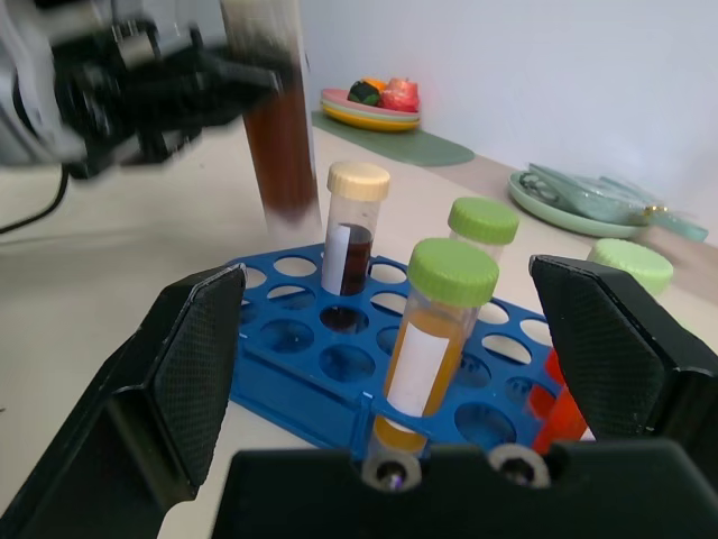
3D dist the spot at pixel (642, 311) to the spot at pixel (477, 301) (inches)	3.7
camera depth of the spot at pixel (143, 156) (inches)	8.0
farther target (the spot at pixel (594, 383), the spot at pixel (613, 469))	spot at pixel (594, 383)
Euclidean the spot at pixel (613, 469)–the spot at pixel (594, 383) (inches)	1.5
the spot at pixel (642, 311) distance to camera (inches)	2.8
